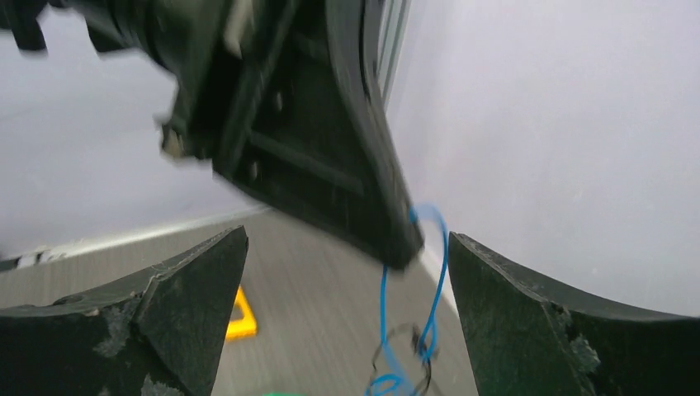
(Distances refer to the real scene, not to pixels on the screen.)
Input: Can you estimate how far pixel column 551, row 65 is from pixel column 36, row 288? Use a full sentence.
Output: The straight-line distance between pixel column 36, row 288 and pixel column 551, row 65 is 0.791 m.
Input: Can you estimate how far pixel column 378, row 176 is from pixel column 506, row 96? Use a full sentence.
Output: The straight-line distance between pixel column 506, row 96 and pixel column 378, row 176 is 0.415 m.
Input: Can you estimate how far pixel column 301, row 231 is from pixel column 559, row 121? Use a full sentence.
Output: The straight-line distance between pixel column 559, row 121 and pixel column 301, row 231 is 0.471 m.
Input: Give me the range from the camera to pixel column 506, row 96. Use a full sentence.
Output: The distance from the camera to pixel column 506, row 96 comes out to 0.476 m.
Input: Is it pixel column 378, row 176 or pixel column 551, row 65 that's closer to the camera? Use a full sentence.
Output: Out of pixel column 378, row 176 and pixel column 551, row 65, closest to the camera is pixel column 378, row 176.
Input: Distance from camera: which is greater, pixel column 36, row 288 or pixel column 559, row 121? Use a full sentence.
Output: For pixel column 36, row 288 versus pixel column 559, row 121, the deeper object is pixel column 36, row 288.
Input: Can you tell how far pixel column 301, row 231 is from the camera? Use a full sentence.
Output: From the viewpoint of this photo, pixel column 301, row 231 is 0.701 m away.
